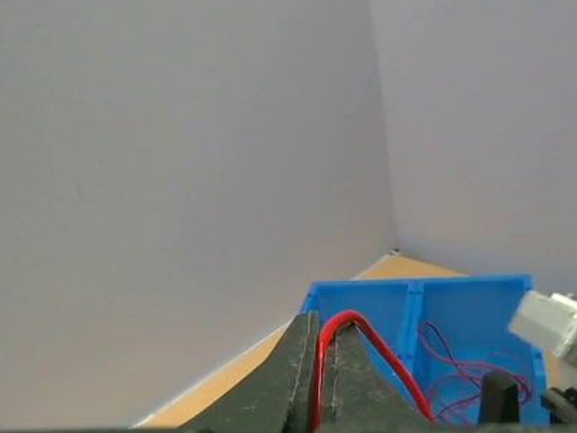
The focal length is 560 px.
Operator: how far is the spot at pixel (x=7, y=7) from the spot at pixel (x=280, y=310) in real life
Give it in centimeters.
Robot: 54.6cm
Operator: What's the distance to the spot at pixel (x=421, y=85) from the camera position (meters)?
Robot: 0.909m
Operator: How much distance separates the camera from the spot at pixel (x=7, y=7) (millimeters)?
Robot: 586mm
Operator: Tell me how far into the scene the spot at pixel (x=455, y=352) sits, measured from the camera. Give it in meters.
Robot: 0.754m
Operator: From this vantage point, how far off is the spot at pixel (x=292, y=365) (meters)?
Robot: 0.105m
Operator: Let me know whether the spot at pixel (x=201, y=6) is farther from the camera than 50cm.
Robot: yes
